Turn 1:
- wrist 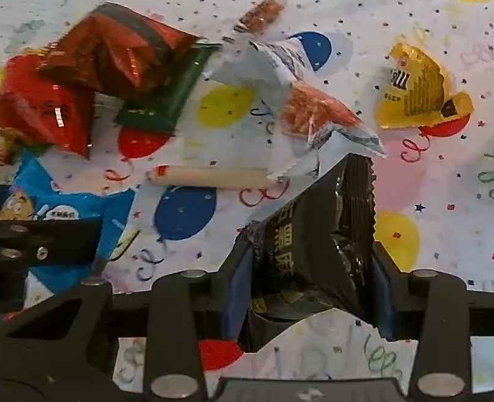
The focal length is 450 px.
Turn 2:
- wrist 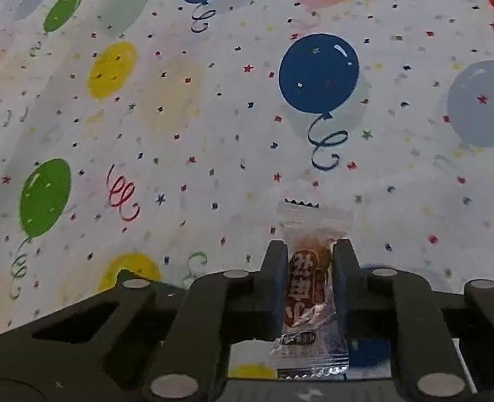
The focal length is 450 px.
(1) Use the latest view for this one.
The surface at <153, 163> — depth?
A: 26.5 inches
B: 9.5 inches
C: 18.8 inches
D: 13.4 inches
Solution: B
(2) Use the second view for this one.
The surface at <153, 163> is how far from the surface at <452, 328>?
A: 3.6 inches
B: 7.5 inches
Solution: B
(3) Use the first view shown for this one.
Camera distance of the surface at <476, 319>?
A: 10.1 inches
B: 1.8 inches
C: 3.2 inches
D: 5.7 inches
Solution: C
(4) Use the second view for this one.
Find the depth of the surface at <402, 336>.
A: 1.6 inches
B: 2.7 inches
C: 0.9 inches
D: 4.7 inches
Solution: B
